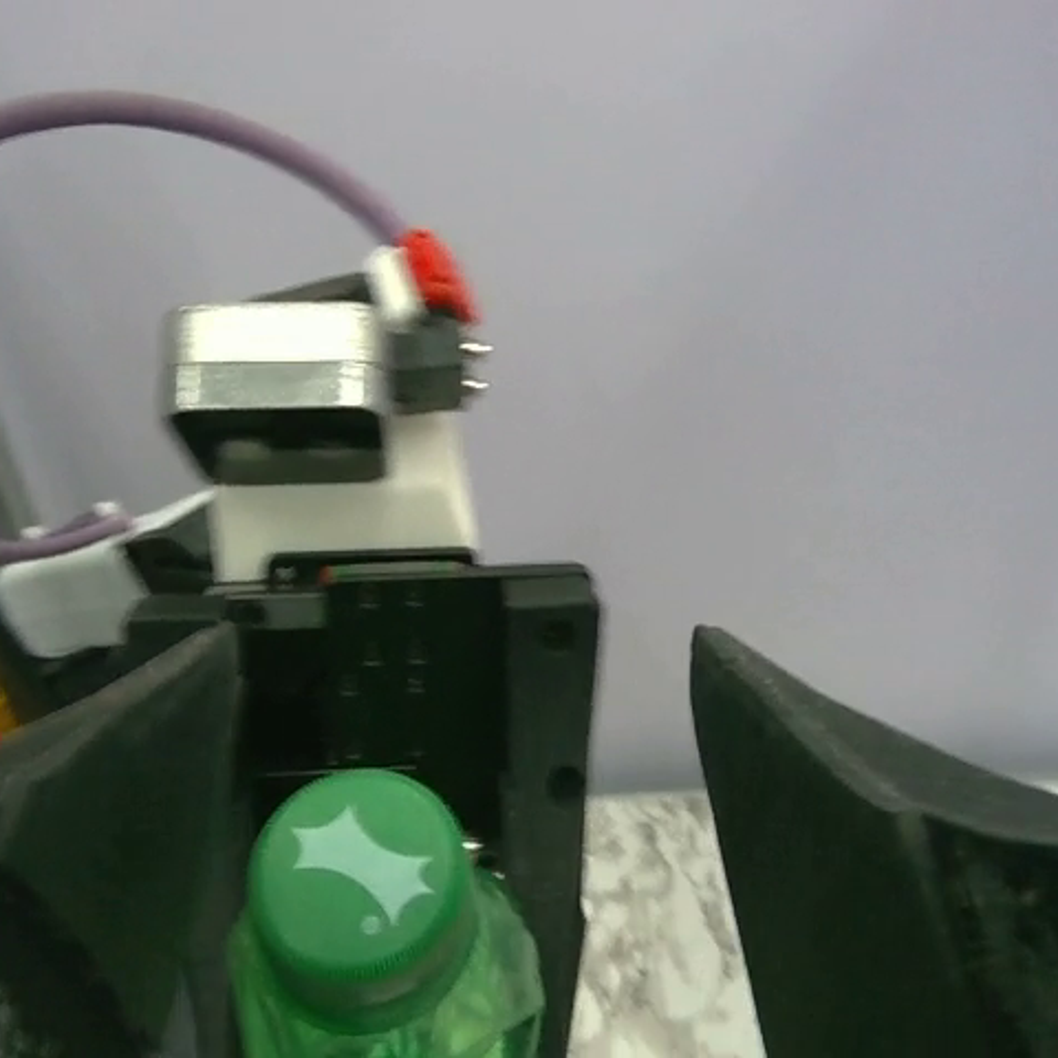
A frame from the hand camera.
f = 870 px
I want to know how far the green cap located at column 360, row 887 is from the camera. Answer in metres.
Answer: approx. 0.109 metres
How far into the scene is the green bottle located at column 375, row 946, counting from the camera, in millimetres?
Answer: approx. 105 millimetres
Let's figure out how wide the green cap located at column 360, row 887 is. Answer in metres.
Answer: approx. 0.028 metres
